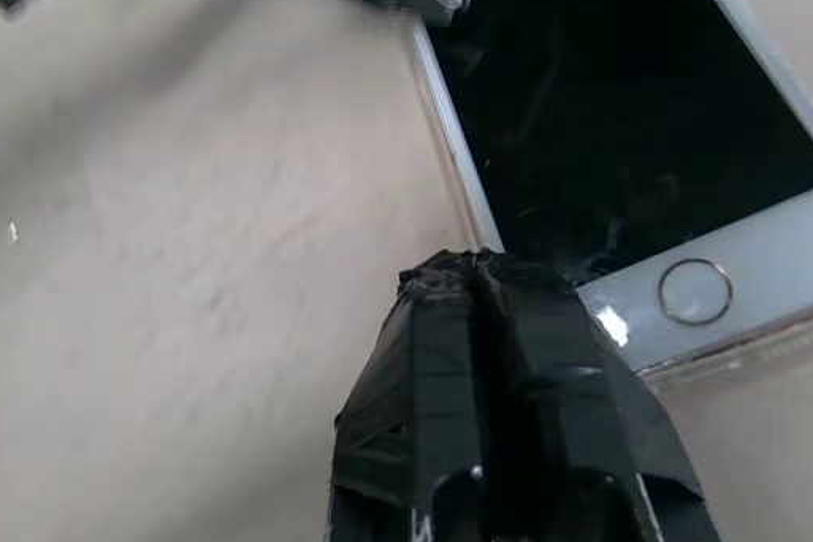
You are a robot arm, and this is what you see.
Sliding a ruler held flat across the picture from its top edge downward, which of the home button at (693,292) or the white smartphone does the ruler reach first?
[A] the white smartphone [B] the home button
A

If you cropped rows off the bottom of the photo one at a time, which of the home button at (693,292) or the white smartphone would disappear first?
[A] the home button [B] the white smartphone
A

